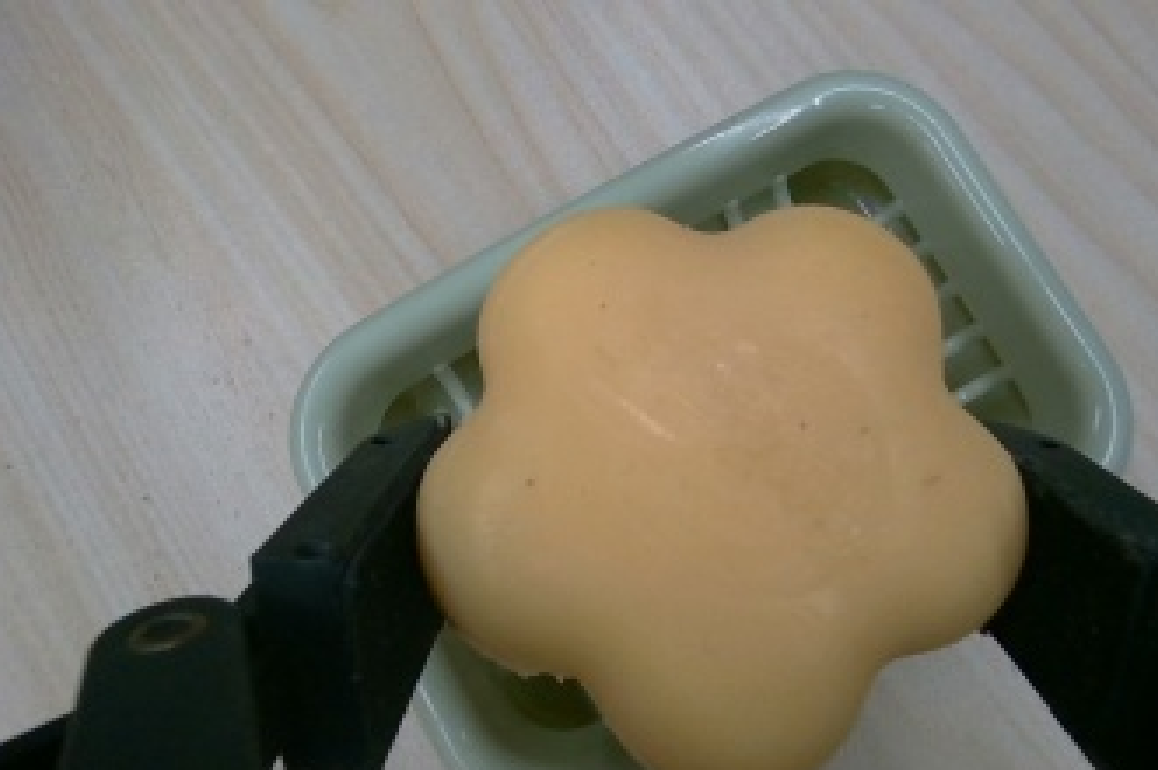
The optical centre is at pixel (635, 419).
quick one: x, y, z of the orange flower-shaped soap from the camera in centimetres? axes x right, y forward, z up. (0.8, 6.9, -0.9)
